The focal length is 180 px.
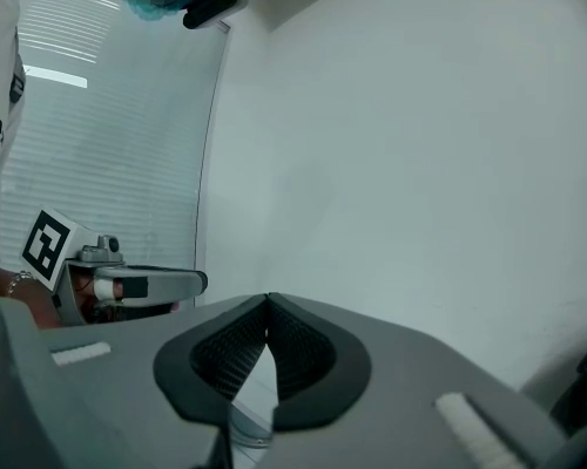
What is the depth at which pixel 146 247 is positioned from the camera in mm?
485

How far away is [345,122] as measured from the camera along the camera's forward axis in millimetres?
534

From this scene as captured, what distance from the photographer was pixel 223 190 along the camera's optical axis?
63.0cm

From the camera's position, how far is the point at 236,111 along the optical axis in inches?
25.61

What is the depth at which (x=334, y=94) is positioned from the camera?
1.807ft

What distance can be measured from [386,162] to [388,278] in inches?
13.11

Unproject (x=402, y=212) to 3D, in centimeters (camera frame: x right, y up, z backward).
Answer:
(30.2, 5.4, -45.7)

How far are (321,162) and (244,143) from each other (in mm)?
341

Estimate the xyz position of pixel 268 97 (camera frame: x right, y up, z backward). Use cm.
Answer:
(-11.2, 67.0, -71.3)

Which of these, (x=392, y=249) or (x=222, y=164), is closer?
(x=392, y=249)

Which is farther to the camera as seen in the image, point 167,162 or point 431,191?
point 167,162

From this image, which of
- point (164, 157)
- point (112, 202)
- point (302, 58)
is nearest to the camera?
point (112, 202)

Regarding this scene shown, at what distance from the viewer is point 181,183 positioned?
1.819 ft

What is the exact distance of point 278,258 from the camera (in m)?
0.670

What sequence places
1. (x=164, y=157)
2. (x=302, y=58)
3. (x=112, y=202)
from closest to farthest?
(x=112, y=202) < (x=164, y=157) < (x=302, y=58)

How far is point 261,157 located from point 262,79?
482 mm

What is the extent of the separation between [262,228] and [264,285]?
0.233 metres

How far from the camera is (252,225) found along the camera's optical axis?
2.266ft

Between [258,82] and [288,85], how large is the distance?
17.3 centimetres

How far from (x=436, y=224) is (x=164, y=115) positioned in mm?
963

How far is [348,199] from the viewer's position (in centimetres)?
54.0

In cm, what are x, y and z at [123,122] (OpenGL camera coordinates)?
(-58.0, 37.3, -37.3)
